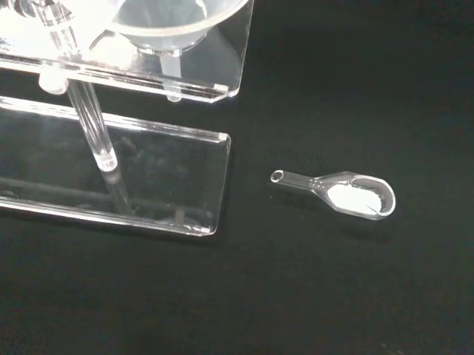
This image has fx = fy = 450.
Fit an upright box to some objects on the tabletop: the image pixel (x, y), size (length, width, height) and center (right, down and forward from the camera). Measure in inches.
glass weighing scoop: [370, 197], [4.2, 1.3, 1.0], [3.3, 0.5, 15.2] in

